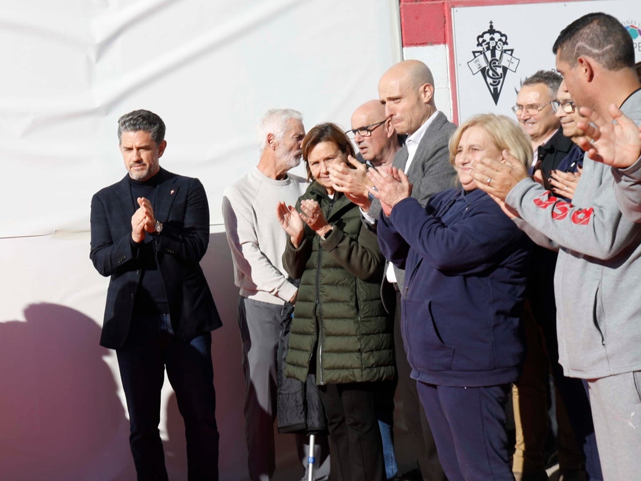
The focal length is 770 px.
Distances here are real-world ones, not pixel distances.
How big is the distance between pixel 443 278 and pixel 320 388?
0.97 metres

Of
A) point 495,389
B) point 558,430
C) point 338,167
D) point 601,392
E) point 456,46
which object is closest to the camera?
point 601,392

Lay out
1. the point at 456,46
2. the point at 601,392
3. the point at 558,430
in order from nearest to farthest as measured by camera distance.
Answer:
the point at 601,392 → the point at 558,430 → the point at 456,46

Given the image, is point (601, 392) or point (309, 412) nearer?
point (601, 392)

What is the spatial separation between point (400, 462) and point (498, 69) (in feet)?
7.34

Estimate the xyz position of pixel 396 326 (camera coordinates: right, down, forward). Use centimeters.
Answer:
(31, 35, 312)

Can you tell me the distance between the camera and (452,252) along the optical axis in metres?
2.29

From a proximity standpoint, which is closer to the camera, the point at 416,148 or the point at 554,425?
the point at 416,148

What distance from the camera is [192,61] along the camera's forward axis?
4172 mm

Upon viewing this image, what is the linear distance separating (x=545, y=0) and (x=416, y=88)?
5.55 ft

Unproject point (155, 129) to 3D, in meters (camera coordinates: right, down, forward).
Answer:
(-0.74, -0.50, 3.48)

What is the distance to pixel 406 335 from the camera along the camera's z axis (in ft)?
8.24

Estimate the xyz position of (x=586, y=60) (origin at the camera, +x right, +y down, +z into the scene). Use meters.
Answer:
(0.65, -0.44, 1.88)

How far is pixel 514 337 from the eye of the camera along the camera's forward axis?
234 centimetres

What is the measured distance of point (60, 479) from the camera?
394 cm

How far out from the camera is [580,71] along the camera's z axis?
1.89 meters

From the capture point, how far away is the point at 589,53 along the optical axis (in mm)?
1886

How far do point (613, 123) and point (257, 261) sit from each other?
7.49 feet

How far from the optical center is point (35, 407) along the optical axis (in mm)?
3911

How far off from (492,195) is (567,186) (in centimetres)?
55

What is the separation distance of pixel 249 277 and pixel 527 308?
1348 mm

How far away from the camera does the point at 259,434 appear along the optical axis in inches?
148
